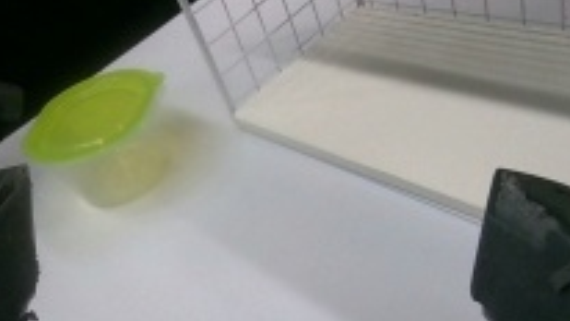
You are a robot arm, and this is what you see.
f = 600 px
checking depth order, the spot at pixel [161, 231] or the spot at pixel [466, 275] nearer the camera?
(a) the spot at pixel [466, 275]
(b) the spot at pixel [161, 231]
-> a
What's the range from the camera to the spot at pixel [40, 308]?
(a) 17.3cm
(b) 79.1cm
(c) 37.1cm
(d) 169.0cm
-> c
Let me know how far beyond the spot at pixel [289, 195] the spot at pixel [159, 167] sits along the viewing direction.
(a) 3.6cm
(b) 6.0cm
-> b
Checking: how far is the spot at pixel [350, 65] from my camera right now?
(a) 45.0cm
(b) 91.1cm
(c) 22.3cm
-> a
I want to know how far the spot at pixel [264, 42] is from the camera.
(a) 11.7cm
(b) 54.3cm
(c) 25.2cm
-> b
